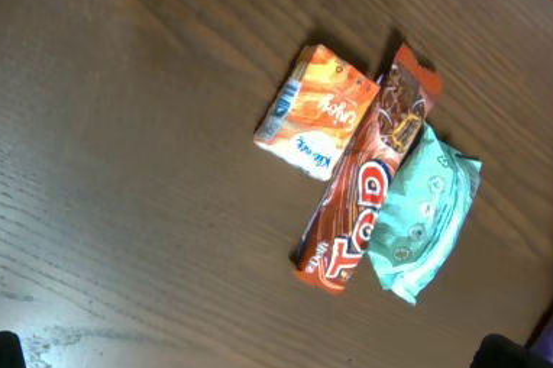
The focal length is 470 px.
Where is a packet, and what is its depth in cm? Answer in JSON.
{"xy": [336, 236], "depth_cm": 33.3}
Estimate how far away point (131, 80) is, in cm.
28.6
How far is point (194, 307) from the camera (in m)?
0.335
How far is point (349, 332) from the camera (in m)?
0.383
